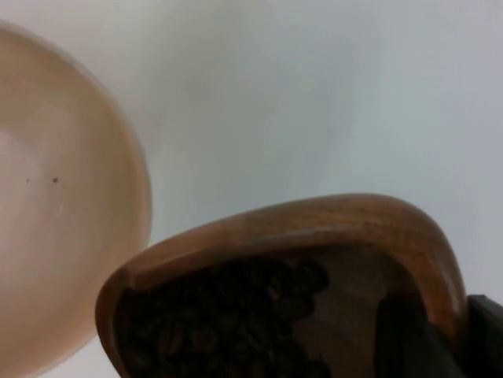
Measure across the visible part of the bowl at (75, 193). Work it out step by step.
True size: about 17.8 cm
Edge pixels: (75, 64), (75, 350)
Size in the image = 350 - 64 = 286 px
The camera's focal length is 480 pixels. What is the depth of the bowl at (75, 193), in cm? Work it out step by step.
Depth = focal length * true size / size in the image = 480 * 17.8 / 286 = 29.9 cm
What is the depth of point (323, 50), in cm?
34.8
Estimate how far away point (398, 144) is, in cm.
35.9
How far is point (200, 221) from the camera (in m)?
0.32
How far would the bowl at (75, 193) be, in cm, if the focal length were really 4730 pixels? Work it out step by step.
Depth = focal length * true size / size in the image = 4730 * 17.8 / 286 = 294.4 cm
